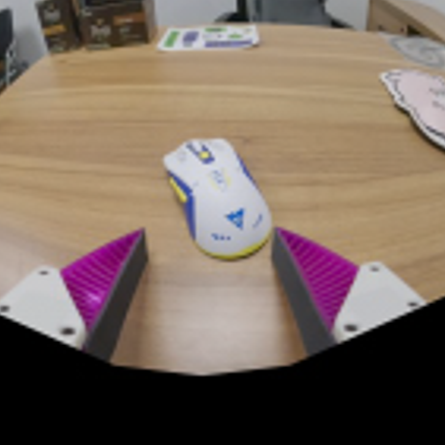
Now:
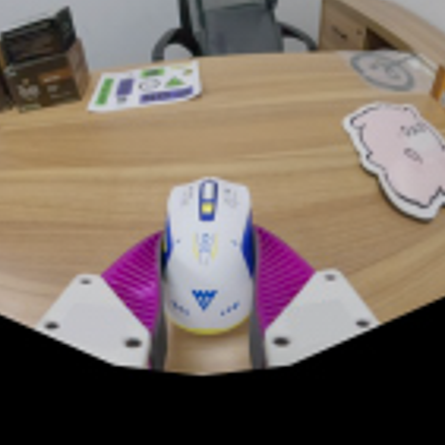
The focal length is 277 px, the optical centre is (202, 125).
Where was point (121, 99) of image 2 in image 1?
[187, 44]
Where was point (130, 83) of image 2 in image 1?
[195, 34]
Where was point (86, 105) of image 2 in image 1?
[155, 46]
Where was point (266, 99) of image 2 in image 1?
[315, 53]
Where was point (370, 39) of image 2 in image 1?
[410, 33]
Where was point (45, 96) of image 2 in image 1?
[116, 36]
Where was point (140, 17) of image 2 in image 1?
[197, 2]
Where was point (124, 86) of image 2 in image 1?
[190, 36]
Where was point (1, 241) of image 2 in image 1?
[59, 135]
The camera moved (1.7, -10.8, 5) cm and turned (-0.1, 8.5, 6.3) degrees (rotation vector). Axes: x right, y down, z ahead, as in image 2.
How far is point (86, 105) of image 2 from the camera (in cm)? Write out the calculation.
In image 1: (155, 46)
Lens distortion: too large to triangulate
Estimated depth ≈ 46.8 cm
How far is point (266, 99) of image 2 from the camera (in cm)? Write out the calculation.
In image 1: (315, 53)
Lens distortion: too large to triangulate
Estimated depth ≈ 44.1 cm
